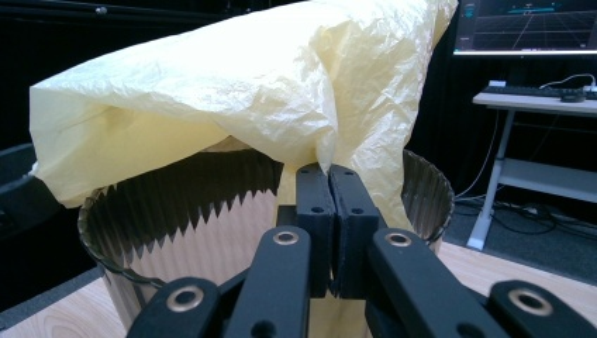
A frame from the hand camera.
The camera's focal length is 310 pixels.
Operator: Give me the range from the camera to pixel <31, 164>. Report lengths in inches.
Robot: 8 in
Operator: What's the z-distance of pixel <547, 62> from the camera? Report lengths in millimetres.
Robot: 1433 mm
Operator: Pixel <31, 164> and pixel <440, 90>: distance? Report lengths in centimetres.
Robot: 204 cm
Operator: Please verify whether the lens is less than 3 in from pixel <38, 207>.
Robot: no
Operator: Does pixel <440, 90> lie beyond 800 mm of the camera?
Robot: yes
